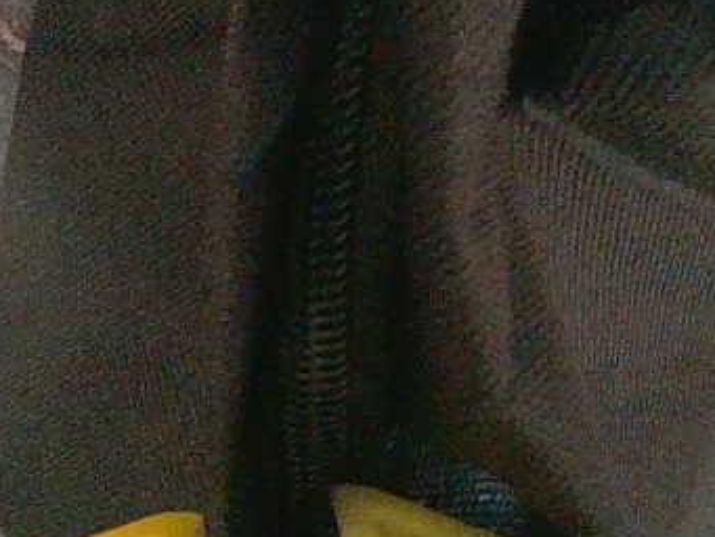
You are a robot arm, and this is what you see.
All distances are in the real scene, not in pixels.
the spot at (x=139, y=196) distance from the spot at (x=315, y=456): 0.06 m
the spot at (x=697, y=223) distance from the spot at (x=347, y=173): 0.04 m
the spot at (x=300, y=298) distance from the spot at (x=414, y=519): 0.03 m
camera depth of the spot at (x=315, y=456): 0.10 m
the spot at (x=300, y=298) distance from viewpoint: 0.10 m
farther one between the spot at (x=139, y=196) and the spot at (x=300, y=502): the spot at (x=139, y=196)
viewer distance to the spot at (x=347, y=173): 0.09 m
